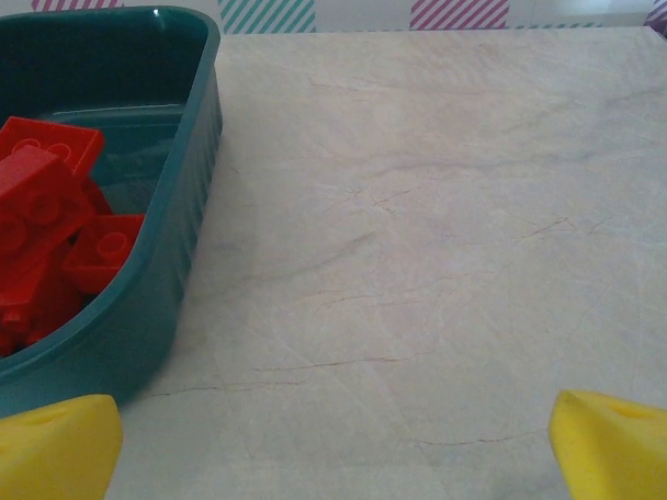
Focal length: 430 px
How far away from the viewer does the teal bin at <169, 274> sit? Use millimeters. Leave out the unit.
160
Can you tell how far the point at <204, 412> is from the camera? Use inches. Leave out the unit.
6.4
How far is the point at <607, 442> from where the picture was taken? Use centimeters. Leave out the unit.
7.6
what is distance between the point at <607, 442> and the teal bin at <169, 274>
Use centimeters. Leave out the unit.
14.1
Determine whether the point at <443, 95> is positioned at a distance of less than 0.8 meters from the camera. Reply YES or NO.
YES.
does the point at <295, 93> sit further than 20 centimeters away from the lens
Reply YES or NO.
YES.
